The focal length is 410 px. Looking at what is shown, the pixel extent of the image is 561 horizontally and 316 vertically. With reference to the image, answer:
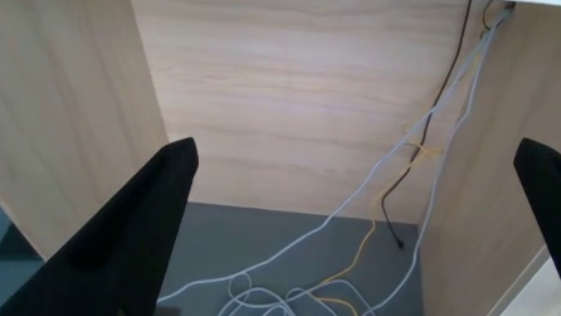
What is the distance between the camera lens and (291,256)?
126.5 cm

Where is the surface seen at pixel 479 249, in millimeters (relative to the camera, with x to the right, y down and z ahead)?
(387, 179, 801)

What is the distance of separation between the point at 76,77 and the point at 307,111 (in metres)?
0.50

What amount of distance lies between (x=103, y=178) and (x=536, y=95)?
2.671ft

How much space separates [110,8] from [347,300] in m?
0.89

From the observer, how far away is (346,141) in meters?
1.12

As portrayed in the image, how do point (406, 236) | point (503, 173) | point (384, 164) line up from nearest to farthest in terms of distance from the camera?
point (503, 173)
point (384, 164)
point (406, 236)

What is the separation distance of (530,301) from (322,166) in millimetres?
656

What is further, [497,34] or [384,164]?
[384,164]

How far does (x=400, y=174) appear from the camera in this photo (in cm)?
117.1

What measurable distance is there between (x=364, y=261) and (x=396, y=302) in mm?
148

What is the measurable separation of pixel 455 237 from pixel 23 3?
35.59 inches

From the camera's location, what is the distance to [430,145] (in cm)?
107.6

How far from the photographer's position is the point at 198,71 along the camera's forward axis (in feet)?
3.42

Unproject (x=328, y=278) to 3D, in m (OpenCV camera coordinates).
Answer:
(0.139, 0.344, 1.209)

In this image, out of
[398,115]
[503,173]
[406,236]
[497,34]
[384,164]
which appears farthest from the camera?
[406,236]

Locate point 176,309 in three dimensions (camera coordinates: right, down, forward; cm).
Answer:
(-27.2, 40.6, 119.1)

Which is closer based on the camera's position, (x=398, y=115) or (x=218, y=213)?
(x=398, y=115)

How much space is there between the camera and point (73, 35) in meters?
0.79

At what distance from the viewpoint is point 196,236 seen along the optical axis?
1.33 meters

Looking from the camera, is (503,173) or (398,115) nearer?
(503,173)

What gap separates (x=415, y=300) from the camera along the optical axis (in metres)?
1.16

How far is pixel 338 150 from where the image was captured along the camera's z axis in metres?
1.15
